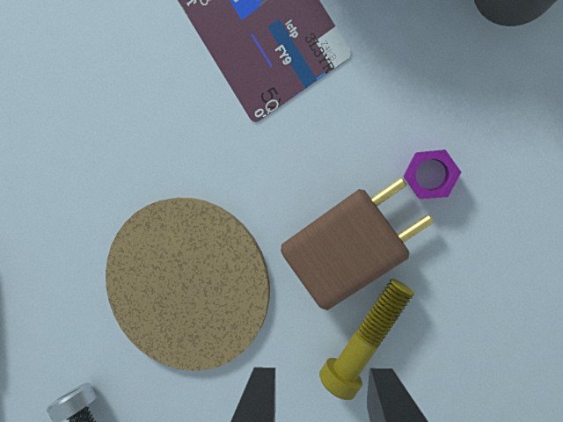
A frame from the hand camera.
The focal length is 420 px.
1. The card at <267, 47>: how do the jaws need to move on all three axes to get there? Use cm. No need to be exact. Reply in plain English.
2 centimeters to the left, 9 centimeters up and 11 centimeters forward in the gripper frame.
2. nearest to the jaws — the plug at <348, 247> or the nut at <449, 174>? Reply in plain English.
It's the plug.
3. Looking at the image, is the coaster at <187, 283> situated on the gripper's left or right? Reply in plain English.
Pretty sure it's left.
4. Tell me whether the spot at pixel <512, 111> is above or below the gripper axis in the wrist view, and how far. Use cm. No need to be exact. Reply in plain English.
About 6 centimeters up.
